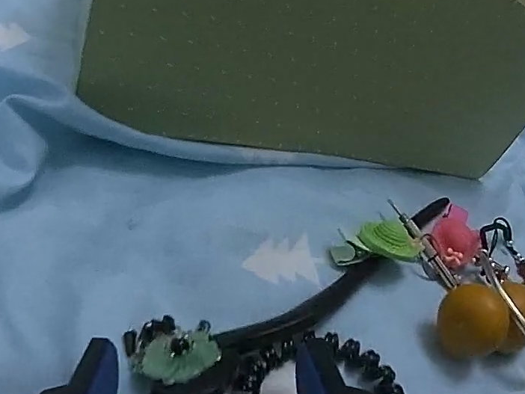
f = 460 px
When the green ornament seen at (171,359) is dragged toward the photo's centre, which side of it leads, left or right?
right
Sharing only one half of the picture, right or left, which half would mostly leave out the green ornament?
right
